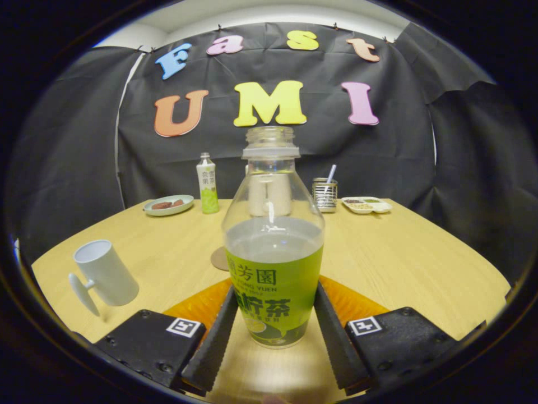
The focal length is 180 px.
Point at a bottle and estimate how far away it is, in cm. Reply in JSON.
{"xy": [273, 223], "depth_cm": 9.4}
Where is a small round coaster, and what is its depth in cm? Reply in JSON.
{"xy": [218, 258], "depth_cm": 29.9}
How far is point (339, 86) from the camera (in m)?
0.604
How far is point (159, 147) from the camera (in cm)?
71.3
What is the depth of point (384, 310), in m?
0.077
